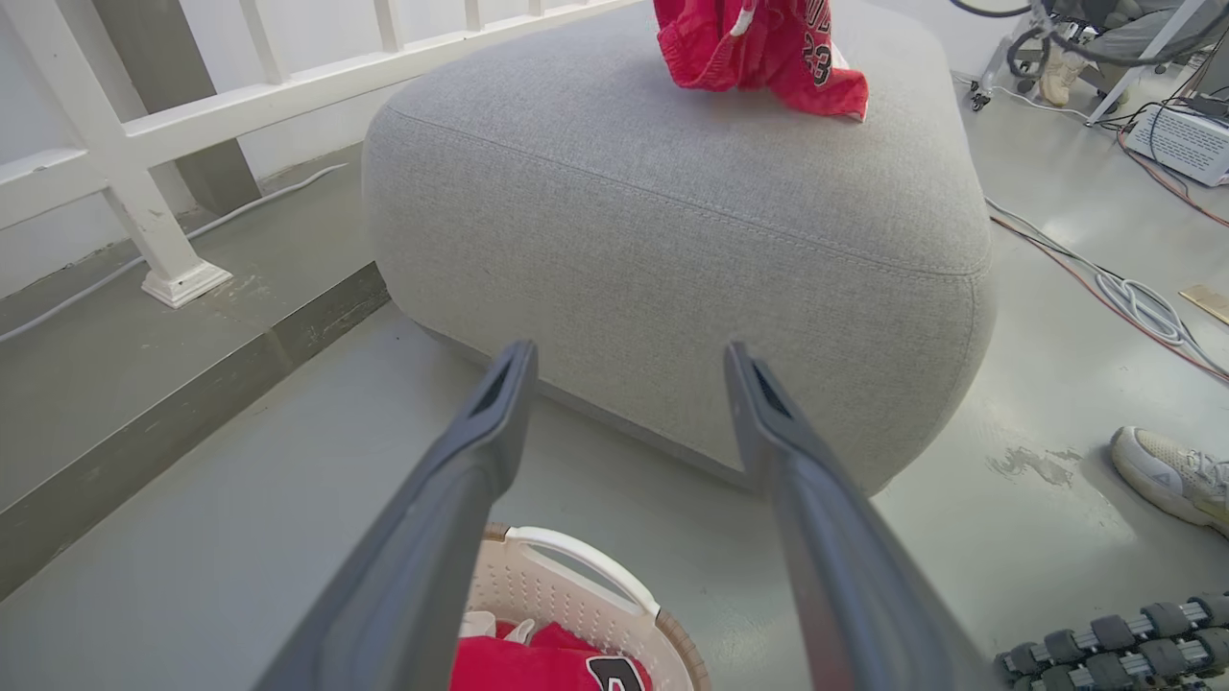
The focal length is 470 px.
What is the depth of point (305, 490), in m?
0.458
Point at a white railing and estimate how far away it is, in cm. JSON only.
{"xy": [144, 134], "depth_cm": 44.2}
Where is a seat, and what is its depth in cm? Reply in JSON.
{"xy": [671, 221], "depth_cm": 31.4}
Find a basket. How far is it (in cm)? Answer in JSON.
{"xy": [575, 586], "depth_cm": 31.3}
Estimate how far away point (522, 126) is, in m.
0.352
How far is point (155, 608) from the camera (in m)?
0.368
